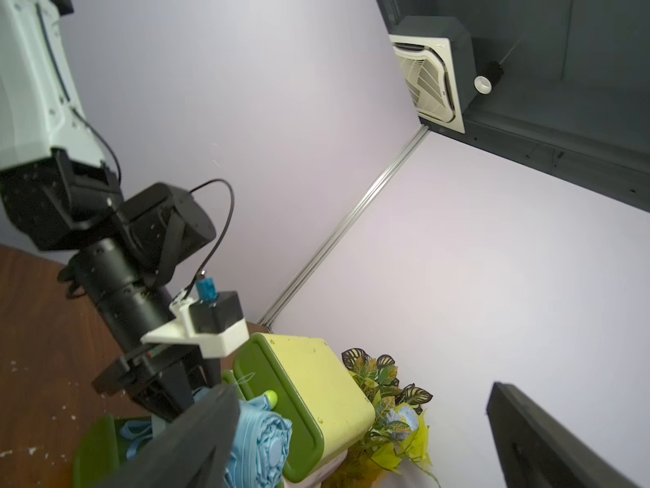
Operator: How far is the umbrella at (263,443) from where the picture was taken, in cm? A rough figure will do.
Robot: About 25 cm
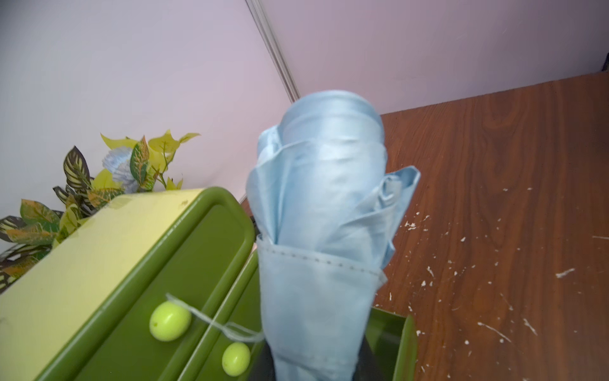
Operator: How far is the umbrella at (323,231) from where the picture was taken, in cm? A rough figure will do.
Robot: About 6 cm
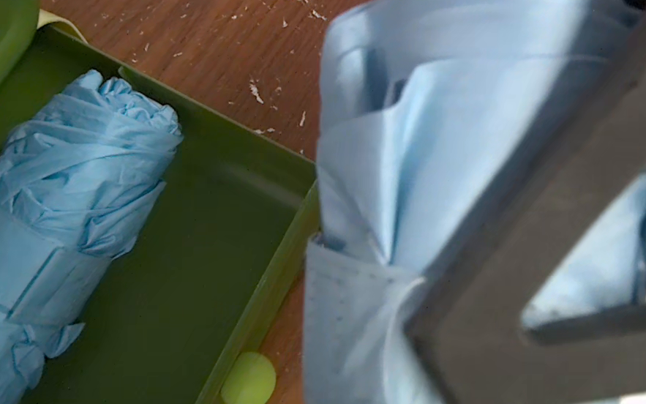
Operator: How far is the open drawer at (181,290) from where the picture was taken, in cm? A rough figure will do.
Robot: About 28 cm
